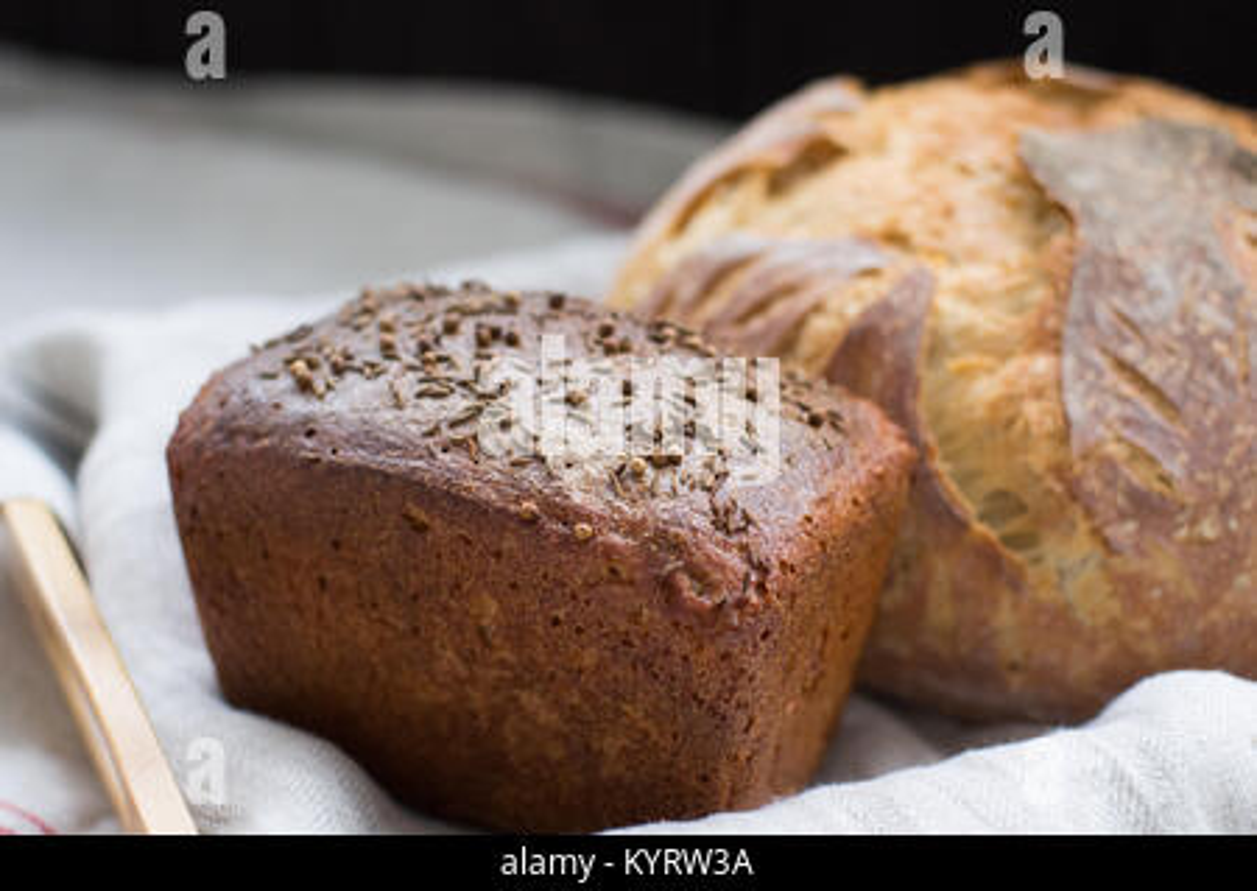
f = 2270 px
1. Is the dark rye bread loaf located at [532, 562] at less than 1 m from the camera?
yes
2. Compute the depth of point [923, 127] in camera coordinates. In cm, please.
65.7 cm
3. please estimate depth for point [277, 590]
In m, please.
0.532 m
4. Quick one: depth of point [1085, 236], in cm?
58.0 cm
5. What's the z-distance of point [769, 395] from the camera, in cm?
53.2 cm
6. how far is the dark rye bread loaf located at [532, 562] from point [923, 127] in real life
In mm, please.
226 mm
